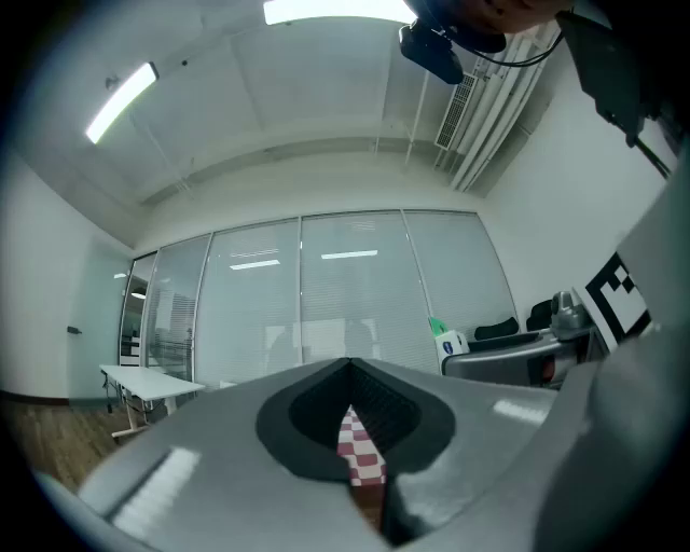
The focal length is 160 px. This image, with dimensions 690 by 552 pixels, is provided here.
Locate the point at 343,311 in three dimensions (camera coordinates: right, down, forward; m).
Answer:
(-0.023, 0.270, 1.234)

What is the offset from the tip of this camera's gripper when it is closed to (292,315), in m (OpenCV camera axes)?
(-0.427, 0.254, 1.106)

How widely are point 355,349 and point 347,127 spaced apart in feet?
7.367

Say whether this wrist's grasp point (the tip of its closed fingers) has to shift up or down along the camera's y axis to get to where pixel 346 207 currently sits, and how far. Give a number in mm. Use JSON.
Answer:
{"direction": "up", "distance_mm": 754}

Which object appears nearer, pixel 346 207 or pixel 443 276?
pixel 443 276

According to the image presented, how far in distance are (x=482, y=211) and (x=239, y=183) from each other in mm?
3176

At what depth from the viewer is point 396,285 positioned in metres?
1.308

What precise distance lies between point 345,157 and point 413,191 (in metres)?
0.994

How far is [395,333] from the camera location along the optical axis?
1174mm

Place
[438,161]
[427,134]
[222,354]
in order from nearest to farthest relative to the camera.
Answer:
[222,354] → [427,134] → [438,161]

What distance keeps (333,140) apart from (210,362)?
2792 millimetres

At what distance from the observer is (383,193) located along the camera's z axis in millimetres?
1661

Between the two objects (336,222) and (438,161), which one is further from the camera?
(438,161)

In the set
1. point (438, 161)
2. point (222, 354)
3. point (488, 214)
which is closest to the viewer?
point (222, 354)

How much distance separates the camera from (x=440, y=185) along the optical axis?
69.04 inches

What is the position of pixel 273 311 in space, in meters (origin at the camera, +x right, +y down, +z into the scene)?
(-0.586, 0.281, 1.224)

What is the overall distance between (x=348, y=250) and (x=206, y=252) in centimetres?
149.2

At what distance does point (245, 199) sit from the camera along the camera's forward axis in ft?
5.351

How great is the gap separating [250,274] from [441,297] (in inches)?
66.23

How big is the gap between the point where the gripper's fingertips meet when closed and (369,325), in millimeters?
1145

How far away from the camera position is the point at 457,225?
1.551 m

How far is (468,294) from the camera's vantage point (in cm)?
128.2

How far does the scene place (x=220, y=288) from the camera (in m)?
1.278

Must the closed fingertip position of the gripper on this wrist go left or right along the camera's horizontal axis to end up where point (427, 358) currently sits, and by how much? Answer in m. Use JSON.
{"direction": "right", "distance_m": 0.619}

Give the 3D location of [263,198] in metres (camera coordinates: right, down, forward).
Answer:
(-0.939, -0.878, 1.627)

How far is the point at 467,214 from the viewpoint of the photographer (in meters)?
1.625

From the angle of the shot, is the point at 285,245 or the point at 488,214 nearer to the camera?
the point at 285,245
